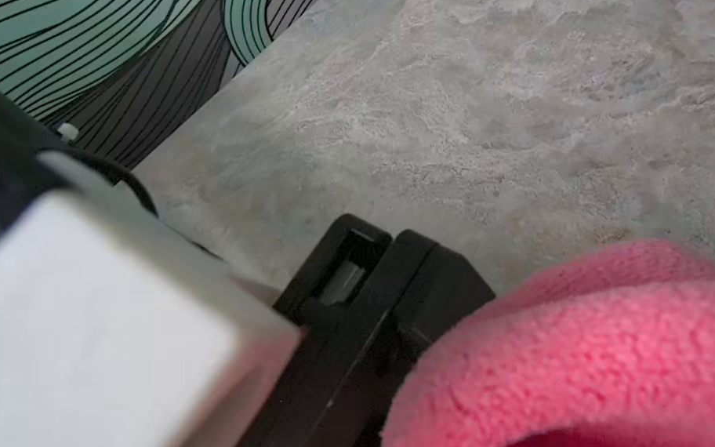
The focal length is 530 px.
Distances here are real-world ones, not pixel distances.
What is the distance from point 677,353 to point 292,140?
50.4 centimetres

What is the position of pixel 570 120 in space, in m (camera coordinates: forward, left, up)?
(0.411, -0.175, 0.078)

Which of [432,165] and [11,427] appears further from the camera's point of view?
[432,165]

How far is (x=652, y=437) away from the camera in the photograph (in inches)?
2.31

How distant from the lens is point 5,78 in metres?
0.58

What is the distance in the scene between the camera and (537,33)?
47.4cm

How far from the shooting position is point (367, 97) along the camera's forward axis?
0.53 m

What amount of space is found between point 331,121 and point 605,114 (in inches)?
10.16

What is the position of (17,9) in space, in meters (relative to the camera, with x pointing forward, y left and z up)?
(0.563, 0.310, 0.185)

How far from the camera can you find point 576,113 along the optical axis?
1.348 feet

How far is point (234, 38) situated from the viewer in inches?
26.78

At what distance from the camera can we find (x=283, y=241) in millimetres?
483

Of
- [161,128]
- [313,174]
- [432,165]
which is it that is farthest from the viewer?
[161,128]

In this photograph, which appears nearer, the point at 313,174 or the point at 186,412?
the point at 186,412

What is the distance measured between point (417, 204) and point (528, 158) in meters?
0.10

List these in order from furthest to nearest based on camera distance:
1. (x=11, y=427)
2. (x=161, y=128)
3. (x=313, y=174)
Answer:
(x=161, y=128) → (x=313, y=174) → (x=11, y=427)

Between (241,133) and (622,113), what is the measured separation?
1.233 ft

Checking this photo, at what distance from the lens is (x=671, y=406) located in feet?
0.19

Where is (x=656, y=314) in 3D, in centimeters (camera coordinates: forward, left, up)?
(6.3, -3.9, -1.1)

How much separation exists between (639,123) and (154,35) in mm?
517

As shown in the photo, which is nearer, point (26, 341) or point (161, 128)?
point (26, 341)

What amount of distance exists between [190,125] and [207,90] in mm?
84

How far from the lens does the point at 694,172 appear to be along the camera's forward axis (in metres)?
0.34
